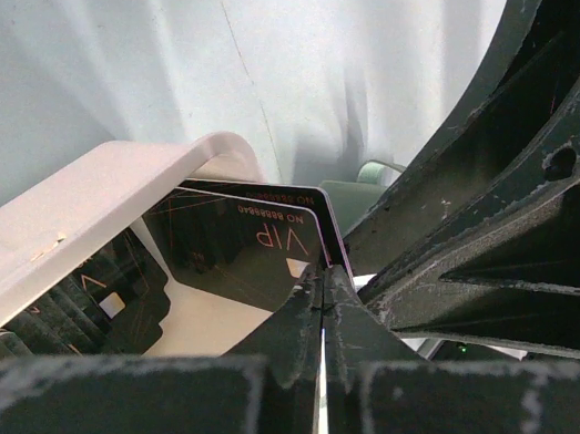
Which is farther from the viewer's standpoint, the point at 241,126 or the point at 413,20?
the point at 413,20

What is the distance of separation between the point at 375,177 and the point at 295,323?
21.0 centimetres

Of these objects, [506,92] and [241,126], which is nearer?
[506,92]

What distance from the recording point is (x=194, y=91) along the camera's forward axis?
20.2cm

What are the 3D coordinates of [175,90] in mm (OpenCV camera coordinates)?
(-45, -51, 195)

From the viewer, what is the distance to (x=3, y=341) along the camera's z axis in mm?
142

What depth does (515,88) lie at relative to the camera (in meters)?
0.14

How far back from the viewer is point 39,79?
0.16 meters

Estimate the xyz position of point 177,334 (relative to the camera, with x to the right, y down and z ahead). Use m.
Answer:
(-0.044, 0.047, 0.196)

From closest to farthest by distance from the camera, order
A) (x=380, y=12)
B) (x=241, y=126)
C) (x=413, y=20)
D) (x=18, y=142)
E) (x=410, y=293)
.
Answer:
(x=410, y=293) < (x=18, y=142) < (x=241, y=126) < (x=380, y=12) < (x=413, y=20)

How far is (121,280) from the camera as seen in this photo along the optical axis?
181 mm

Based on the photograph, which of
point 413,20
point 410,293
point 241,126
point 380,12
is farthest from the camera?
point 413,20

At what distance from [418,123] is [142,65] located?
0.22 metres

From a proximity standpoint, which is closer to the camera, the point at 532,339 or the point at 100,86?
the point at 532,339

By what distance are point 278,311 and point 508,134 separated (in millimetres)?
98

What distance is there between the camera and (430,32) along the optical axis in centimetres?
32.5

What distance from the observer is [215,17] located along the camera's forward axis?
0.20 m

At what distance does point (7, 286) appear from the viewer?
4.29 inches

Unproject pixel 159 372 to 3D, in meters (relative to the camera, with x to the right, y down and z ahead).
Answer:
(-0.009, 0.011, 0.035)

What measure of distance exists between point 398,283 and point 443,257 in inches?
0.61

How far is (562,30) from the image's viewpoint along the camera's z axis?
0.442ft

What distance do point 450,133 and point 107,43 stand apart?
0.402 ft

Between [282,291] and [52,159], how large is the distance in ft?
0.30
